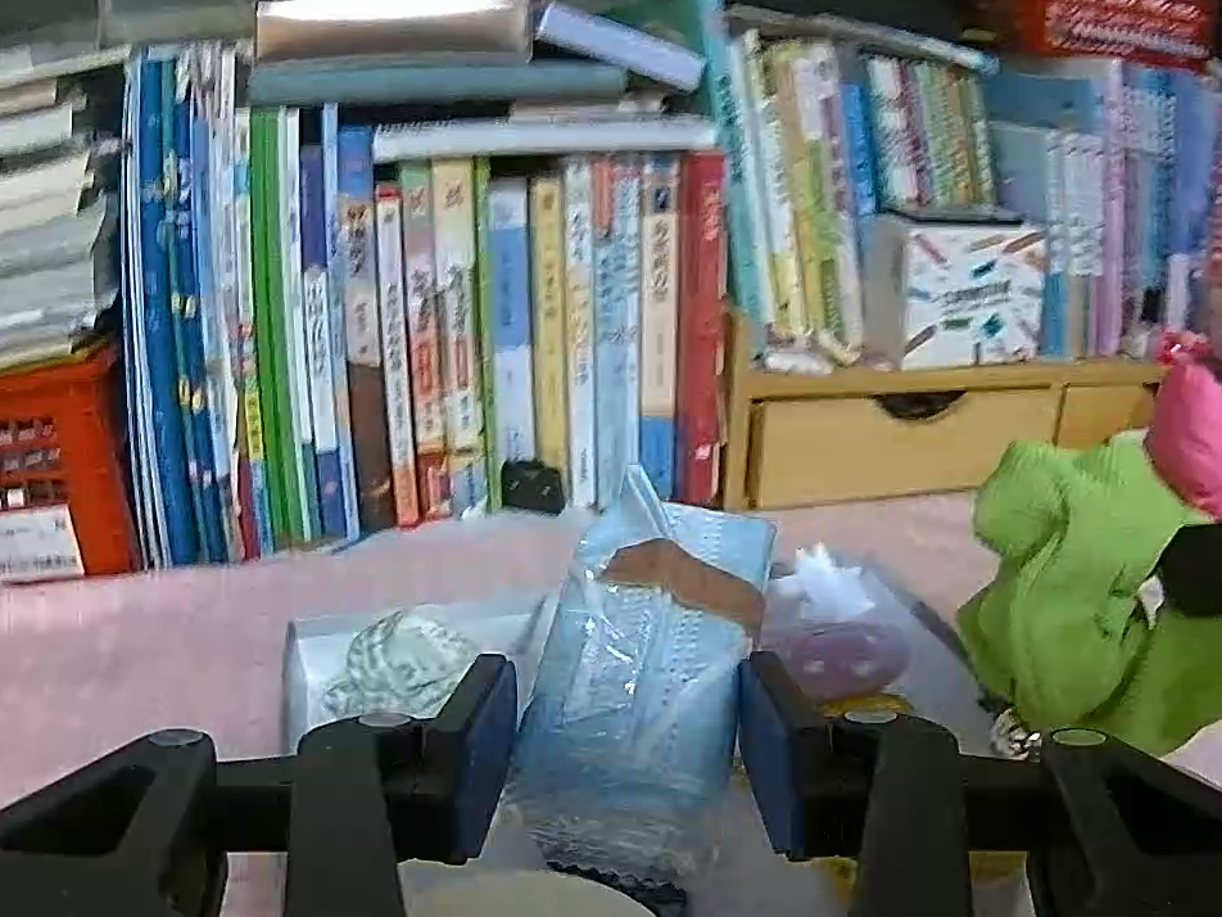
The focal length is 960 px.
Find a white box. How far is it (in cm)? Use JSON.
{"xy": [956, 293], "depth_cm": 61.2}
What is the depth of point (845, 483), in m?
0.617
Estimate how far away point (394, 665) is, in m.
0.358
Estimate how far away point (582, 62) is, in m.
0.526
